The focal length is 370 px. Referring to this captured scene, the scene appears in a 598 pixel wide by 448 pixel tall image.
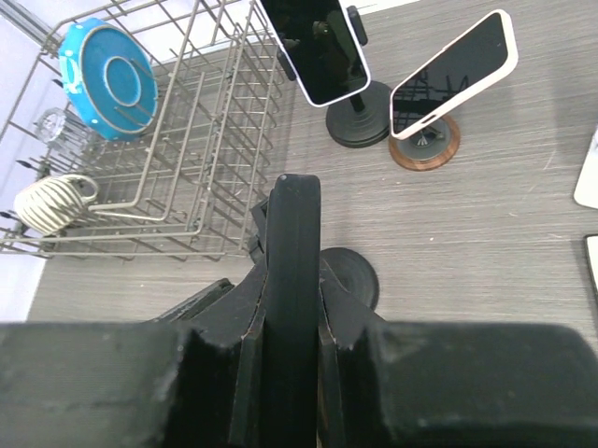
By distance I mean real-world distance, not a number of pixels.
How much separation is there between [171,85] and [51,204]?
0.364m

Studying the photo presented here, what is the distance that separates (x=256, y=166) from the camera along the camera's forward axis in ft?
1.822

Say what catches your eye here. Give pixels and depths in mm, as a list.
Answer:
- black phone (318, 47): 378 mm

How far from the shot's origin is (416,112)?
16.22 inches

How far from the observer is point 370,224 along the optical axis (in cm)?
48.9

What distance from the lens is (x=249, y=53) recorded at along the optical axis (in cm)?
70.3

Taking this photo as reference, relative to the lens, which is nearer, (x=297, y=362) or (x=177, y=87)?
(x=297, y=362)

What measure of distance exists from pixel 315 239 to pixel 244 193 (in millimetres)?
505

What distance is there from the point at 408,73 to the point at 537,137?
20.5cm

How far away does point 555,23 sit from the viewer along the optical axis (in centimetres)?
48.9

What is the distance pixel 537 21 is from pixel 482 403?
0.638 meters

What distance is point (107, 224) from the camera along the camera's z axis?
0.676m

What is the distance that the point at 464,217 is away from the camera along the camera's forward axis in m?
0.446

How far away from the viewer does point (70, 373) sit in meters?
0.031

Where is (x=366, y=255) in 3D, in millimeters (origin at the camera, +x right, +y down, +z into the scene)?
(86, 41, 476)

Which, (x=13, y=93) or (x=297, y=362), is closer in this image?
(x=297, y=362)

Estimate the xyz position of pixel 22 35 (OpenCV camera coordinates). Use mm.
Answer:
(-579, -391, 756)

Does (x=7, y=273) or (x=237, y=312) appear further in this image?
(x=7, y=273)
